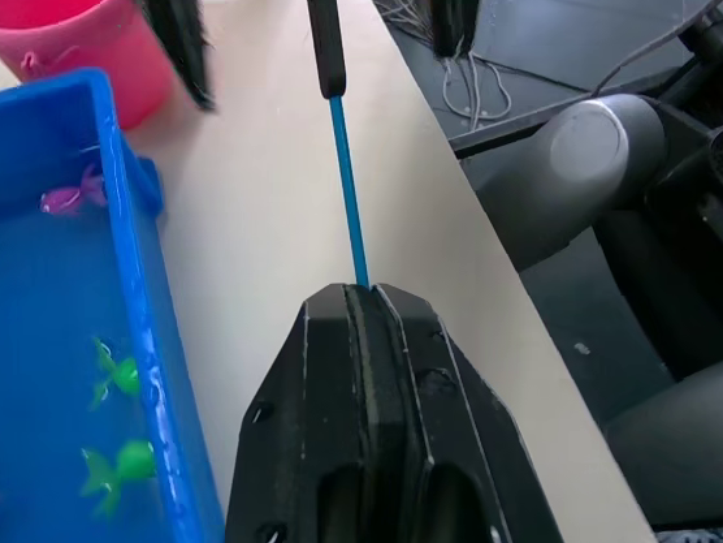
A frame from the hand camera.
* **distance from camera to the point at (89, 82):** 26 centimeters.
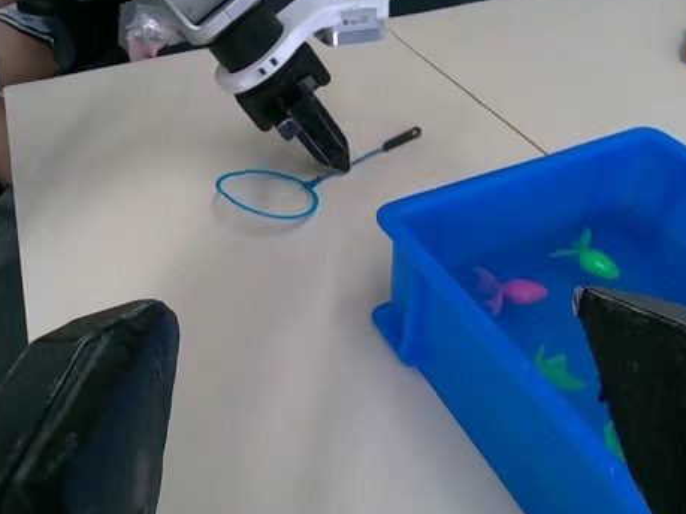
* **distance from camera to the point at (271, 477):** 27 centimeters.
